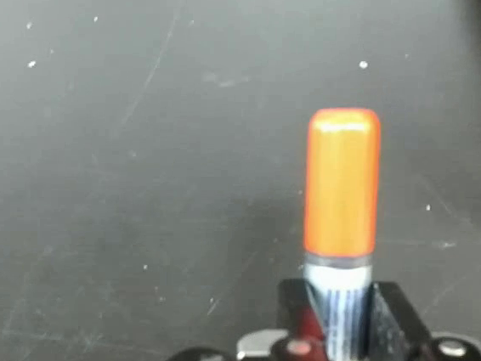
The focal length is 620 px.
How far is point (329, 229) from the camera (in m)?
0.163
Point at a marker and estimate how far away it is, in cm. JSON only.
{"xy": [342, 135], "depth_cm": 15.8}
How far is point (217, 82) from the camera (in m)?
0.229
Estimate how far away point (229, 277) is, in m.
0.245
